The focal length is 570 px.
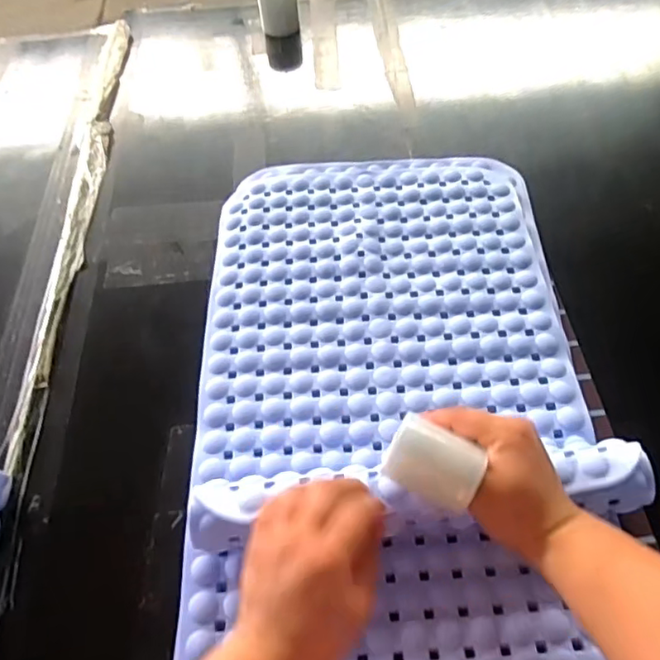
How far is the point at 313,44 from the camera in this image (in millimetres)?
937

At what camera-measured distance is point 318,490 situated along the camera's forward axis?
1.263ft

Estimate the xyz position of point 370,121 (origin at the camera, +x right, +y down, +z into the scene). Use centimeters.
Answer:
(5.8, -29.6, 81.3)

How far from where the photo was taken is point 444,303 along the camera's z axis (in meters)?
0.601

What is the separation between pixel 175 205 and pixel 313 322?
0.273 metres

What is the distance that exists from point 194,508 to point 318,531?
119 mm

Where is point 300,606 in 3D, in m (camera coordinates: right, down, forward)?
(-0.018, 0.170, 0.343)

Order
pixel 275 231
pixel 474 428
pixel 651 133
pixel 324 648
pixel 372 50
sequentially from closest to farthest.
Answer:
pixel 324 648, pixel 474 428, pixel 275 231, pixel 651 133, pixel 372 50

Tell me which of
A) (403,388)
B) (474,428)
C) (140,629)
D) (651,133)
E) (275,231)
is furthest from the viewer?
(651,133)

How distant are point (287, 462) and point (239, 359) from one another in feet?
0.409

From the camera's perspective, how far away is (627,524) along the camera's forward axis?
1.600 feet

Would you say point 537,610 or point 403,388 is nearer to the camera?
point 537,610

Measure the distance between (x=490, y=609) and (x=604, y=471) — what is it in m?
0.141

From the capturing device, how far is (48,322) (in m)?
0.641

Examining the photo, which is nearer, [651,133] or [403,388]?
[403,388]

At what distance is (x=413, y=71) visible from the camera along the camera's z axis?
2.892 ft

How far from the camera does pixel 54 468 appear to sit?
541 millimetres

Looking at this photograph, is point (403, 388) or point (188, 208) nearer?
point (403, 388)

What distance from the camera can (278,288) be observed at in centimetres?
62.2

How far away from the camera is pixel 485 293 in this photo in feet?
1.988

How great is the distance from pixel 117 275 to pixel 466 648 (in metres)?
0.535

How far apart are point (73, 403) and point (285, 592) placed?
0.348m

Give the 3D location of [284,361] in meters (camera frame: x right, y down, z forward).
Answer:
(-0.046, 0.032, 0.572)
